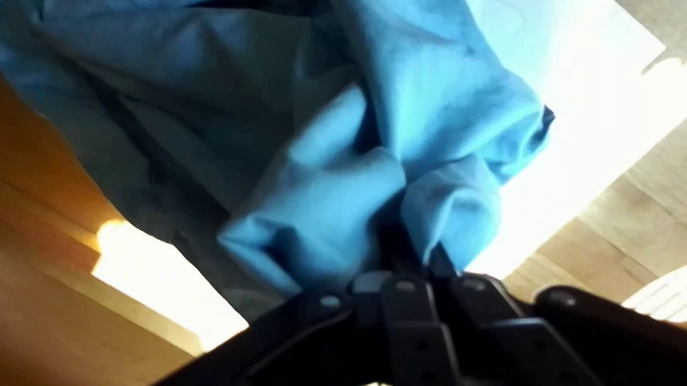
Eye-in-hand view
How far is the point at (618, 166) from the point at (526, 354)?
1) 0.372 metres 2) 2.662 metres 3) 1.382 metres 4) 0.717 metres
1)
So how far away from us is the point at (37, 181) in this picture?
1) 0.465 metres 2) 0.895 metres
1)
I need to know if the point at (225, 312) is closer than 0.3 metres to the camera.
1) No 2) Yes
1)
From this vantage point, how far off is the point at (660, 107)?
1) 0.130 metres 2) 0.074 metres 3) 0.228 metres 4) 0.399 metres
4)
